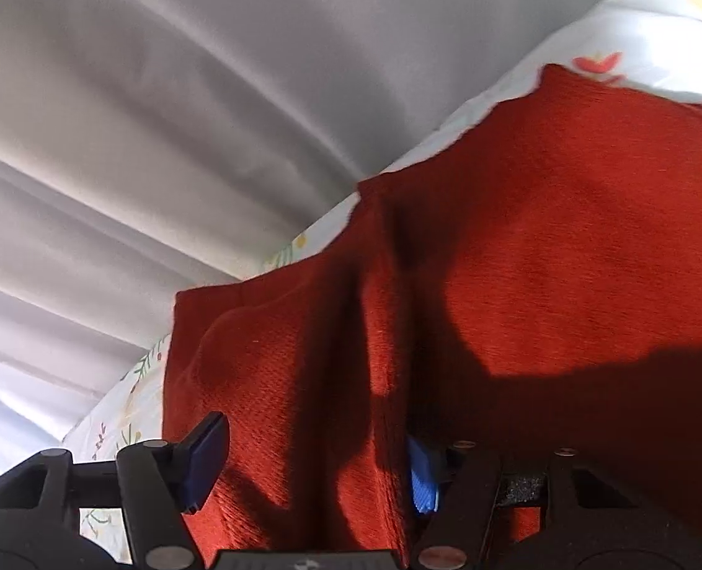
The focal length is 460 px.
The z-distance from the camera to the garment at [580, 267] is 14.4 cm.
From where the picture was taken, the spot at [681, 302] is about 11.5 cm away.
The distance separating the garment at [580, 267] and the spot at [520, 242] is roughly 2.7 cm.
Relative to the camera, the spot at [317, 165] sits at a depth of 37.5 cm.
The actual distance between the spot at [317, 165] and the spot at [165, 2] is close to 18.1 cm.
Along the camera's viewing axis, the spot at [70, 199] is 34.2 cm out.
